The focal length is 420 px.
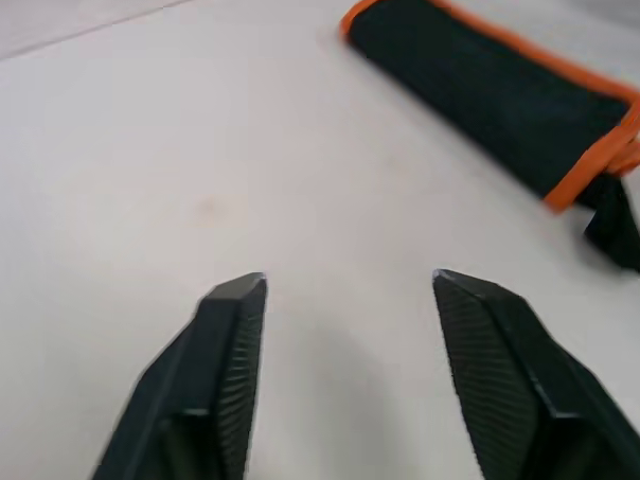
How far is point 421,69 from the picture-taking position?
0.746ft

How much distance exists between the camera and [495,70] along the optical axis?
0.725ft

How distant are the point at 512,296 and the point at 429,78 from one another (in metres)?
0.182

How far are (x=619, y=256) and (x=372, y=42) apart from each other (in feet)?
0.552

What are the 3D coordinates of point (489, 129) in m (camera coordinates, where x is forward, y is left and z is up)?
(0.209, -0.084, 0.055)

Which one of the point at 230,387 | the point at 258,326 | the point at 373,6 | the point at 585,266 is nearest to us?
the point at 230,387

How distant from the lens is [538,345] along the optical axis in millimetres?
63

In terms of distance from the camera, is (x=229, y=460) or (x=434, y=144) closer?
(x=229, y=460)

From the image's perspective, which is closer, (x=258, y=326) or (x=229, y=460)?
(x=229, y=460)

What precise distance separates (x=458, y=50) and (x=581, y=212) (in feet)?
0.360

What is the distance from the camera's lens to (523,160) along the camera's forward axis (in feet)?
0.656

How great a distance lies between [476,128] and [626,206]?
7.5 centimetres

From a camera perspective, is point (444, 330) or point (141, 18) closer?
point (444, 330)

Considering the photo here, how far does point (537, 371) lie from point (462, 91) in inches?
7.43

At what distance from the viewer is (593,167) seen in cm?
18.7

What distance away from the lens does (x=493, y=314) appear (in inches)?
2.72

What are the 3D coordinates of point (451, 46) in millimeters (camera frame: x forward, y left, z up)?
(231, -73, 107)

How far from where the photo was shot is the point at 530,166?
0.652ft

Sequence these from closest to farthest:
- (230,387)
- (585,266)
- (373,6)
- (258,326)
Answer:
(230,387)
(258,326)
(585,266)
(373,6)

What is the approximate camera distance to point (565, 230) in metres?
0.179

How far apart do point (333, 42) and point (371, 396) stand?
0.215 meters

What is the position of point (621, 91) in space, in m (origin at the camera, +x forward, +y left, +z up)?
(0.208, -0.151, 0.074)

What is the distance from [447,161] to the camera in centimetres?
19.7
